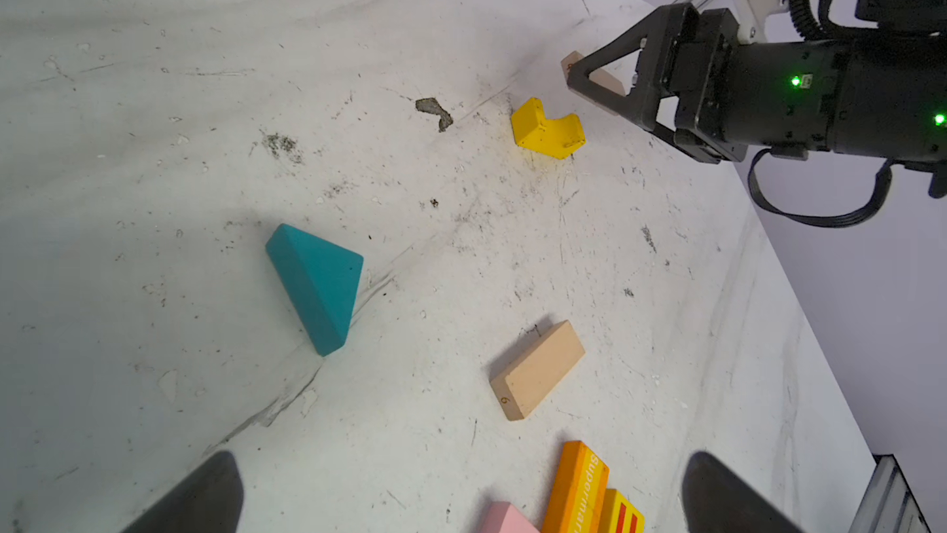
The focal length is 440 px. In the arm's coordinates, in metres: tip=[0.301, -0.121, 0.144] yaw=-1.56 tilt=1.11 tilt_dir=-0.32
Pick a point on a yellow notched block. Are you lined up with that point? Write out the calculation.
Yellow notched block: pixel (547, 129)
Going straight down, the gripper lands at: (289, 501)
Offset right in the image: about 0.158 m
Offset up in the image: about 0.256 m
Image right, in the arm's axes = (cos(yaw), sin(yaw)) = (cos(-1.56), sin(-1.56)) = (0.011, -1.000)
Image up, in the arm's axes = (-sin(yaw), cos(yaw)) = (1.000, 0.011)
Move = offset right * image right + offset up * image up = 0.158 * (0.011, -1.000) + 0.256 * (1.000, 0.011) = (0.258, -0.155) m
Goal = tip + move = (0.301, -0.121) + (0.258, -0.155) = (0.559, -0.276) m
Distance to move = sqrt(0.258^2 + (-0.155)^2) = 0.301 m
Lined up (within 0.02 m)? 0.301 >= 0.02, so no
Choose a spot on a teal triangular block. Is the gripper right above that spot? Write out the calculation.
Teal triangular block: pixel (318, 283)
Going straight down, the gripper lands at: (289, 501)
Offset right in the image: about -0.012 m (measured in the arm's xy plane; from this camera angle, the point appears right of the landing spot)
Offset up in the image: about 0.078 m
Image right, in the arm's axes = (cos(yaw), sin(yaw)) = (cos(-1.56), sin(-1.56)) = (0.011, -1.000)
Image up, in the arm's axes = (-sin(yaw), cos(yaw)) = (1.000, 0.011)
Move = offset right * image right + offset up * image up = -0.012 * (0.011, -1.000) + 0.078 * (1.000, 0.011) = (0.078, 0.013) m
Goal = tip + move = (0.301, -0.121) + (0.078, 0.013) = (0.379, -0.108) m
Distance to move = sqrt(0.078^2 + 0.013^2) = 0.079 m
Lined up (within 0.02 m)? 0.079 >= 0.02, so no
